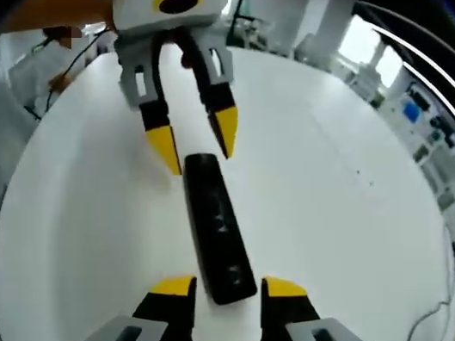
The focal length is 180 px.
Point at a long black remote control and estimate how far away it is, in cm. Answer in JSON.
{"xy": [225, 265], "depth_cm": 14.1}
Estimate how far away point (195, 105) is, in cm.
28.0
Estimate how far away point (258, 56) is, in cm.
56.1
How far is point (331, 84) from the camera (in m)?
0.580
